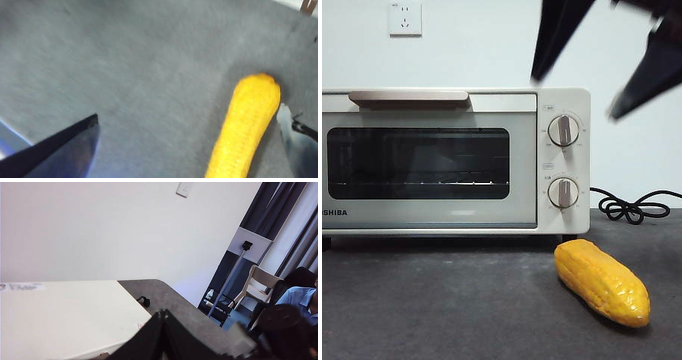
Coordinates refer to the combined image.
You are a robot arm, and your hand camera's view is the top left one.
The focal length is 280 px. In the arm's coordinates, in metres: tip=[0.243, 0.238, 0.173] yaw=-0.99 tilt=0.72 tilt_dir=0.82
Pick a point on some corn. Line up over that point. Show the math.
Corn: at (244, 137)
Spot straight below the gripper: (221, 142)
Error right in the image ≈ 0.022 m
Error up in the image ≈ 0.005 m
Image right, in the arm's axes = (cos(yaw), sin(yaw)) = (cos(-0.99), sin(-0.99)) = (0.549, -0.836)
Image up, in the arm's axes = (-sin(yaw), cos(yaw)) = (0.836, 0.549)
Move = error right * image right + error up * image up = 0.022 * (0.549, -0.836) + 0.005 * (0.836, 0.549) = (0.016, -0.016) m
Target = tip + move = (0.243, 0.238) + (0.016, -0.016) = (0.259, 0.222) m
Length of the move = sqrt(0.016^2 + (-0.016)^2) = 0.023 m
Lined up to begin with (within 0.02 m)? 0.023 >= 0.02, so no
